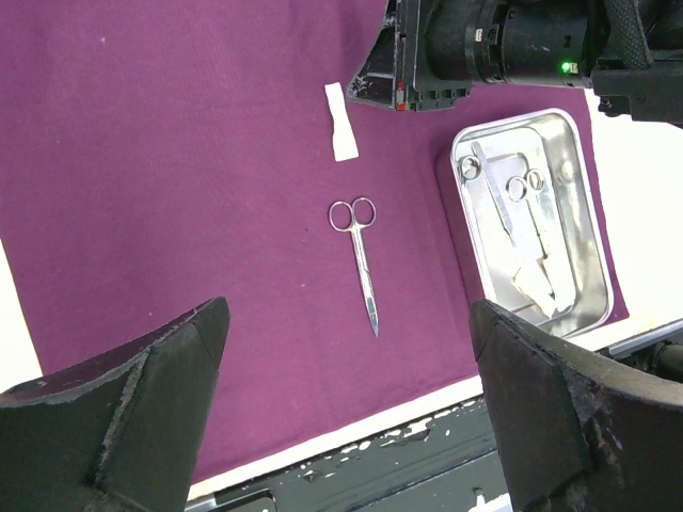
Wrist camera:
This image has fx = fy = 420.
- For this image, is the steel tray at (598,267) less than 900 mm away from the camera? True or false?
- True.
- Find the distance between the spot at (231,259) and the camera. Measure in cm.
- 38 cm.
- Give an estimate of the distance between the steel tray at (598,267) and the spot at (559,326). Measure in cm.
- 8 cm.
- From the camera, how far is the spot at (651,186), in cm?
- 54 cm.
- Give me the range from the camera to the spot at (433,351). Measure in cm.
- 44 cm.
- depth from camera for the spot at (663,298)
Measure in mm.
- 546 mm.
